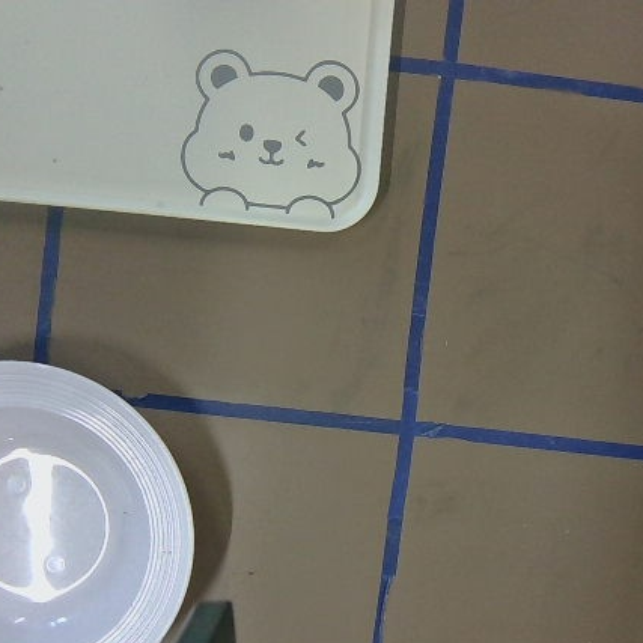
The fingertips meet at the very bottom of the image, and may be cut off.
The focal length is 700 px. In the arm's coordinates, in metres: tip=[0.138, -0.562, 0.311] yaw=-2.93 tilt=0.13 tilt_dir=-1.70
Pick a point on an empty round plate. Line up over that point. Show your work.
Empty round plate: pixel (33, 557)
Going straight down, the gripper lands at: (391, 452)
Offset right in the picture ~ -0.240 m
Offset up in the picture ~ -0.064 m
Picture right, in the arm's axes = (cos(yaw), sin(yaw)) = (cos(-2.93), sin(-2.93)) = (-0.978, -0.210)
Picture up, in the arm's axes = (-sin(yaw), cos(yaw)) = (0.210, -0.978)
Move = offset right * picture right + offset up * picture up = -0.240 * (-0.978, -0.210) + (-0.064) * (0.210, -0.978) = (0.221, 0.113) m
Goal = tip + move = (0.138, -0.562) + (0.221, 0.113) = (0.359, -0.449) m
Distance to move = sqrt(0.221**2 + 0.113**2) = 0.248 m
Already lined up (within 0.02 m)? 0.248 >= 0.02, so no
